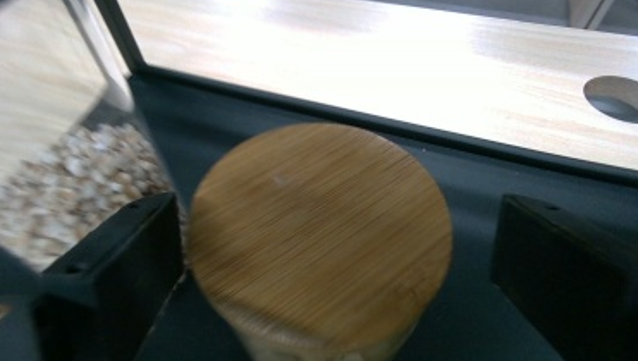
The camera sees the spot at (x=558, y=124) at a depth of 33 cm.
Along the camera's viewing axis, the spot at (x=549, y=315) is 9 cm out.
Between the spot at (x=564, y=90) and the spot at (x=539, y=2), the one that lies farther from the camera is the spot at (x=539, y=2).
From the camera's viewpoint, the farther of the spot at (x=122, y=262) and the spot at (x=442, y=336) is the spot at (x=442, y=336).
Seen from the camera, the spot at (x=513, y=157) lies at a depth of 30 cm.
The 3D distance between the spot at (x=549, y=315) and the spot at (x=564, y=90) comes to 35 cm.
Between the spot at (x=558, y=124) and the spot at (x=442, y=336), the distance is 23 cm.
